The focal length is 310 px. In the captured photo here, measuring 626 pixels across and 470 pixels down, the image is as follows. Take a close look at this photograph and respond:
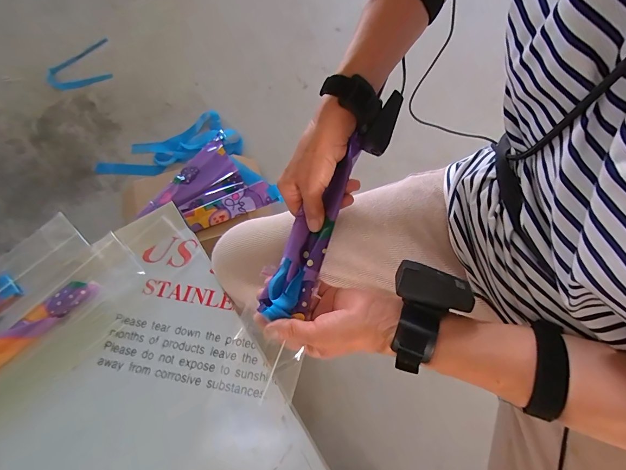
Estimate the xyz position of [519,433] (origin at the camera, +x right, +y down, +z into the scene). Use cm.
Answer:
(23.8, 22.9, 36.3)

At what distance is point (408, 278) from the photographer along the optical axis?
29.1 cm

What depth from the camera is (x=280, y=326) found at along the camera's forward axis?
0.346 metres

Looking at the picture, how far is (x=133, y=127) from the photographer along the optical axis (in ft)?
3.653

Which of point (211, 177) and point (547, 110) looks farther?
point (211, 177)

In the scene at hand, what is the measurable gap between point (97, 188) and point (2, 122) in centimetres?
55.7

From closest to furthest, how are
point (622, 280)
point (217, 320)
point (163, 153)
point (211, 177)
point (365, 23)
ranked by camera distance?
point (622, 280) → point (365, 23) → point (217, 320) → point (211, 177) → point (163, 153)

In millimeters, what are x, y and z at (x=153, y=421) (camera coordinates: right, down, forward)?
(-198, 232, 396)

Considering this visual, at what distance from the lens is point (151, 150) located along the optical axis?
107.8 cm

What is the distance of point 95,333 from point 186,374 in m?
0.140

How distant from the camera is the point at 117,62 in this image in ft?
4.092

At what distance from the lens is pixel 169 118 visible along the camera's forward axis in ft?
3.767

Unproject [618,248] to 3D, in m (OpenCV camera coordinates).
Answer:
(0.174, 0.008, 0.178)

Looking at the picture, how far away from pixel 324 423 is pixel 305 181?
71.6cm

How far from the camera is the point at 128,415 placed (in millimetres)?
401

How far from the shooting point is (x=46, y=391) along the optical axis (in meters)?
0.407

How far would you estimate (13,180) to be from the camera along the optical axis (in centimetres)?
103.4

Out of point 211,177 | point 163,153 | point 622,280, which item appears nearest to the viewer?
point 622,280

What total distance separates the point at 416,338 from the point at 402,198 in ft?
0.630

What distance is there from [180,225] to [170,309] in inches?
5.27

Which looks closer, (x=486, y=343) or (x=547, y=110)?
(x=547, y=110)

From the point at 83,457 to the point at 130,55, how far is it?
1399mm

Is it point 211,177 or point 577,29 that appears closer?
point 577,29
